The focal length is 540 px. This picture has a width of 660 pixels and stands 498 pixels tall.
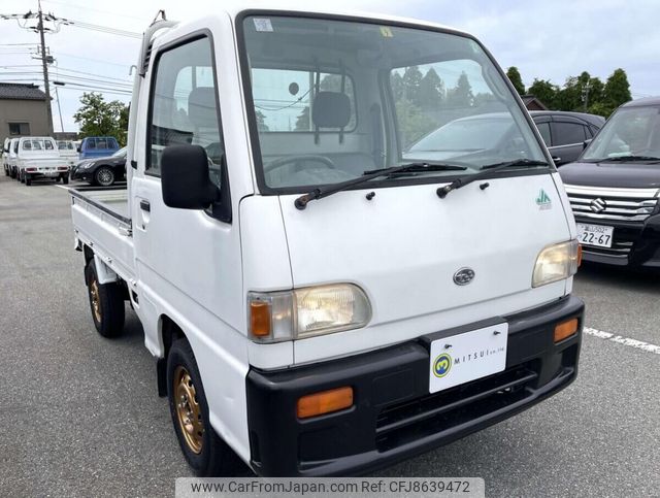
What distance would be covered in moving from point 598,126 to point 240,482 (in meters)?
8.55

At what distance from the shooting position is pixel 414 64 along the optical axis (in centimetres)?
242

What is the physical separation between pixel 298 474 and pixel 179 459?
105 centimetres

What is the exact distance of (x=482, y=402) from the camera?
7.04ft

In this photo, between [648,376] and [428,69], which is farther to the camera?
[648,376]

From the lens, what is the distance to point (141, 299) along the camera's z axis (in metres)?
2.88

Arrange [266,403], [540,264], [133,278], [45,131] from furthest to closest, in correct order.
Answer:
[45,131] > [133,278] > [540,264] > [266,403]

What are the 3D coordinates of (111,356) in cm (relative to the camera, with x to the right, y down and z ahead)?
(-154, 76, 384)

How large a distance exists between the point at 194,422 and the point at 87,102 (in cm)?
3246

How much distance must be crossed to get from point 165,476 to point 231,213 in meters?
1.37

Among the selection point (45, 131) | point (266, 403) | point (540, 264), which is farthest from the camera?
point (45, 131)

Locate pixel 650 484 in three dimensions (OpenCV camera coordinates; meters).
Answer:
(1.35, 0.99, 2.29)

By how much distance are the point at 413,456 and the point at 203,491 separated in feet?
3.17

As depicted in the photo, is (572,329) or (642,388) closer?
(572,329)

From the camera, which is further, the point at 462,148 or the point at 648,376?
the point at 648,376

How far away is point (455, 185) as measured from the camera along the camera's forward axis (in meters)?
2.00

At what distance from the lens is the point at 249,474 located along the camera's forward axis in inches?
91.6

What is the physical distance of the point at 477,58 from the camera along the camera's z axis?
8.50 ft

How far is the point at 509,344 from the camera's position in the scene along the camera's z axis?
2.07 metres

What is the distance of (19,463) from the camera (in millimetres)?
2570

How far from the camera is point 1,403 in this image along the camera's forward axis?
3166mm

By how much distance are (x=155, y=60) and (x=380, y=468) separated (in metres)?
2.04

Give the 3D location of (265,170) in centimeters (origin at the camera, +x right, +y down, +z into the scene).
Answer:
(-21, -26, 182)
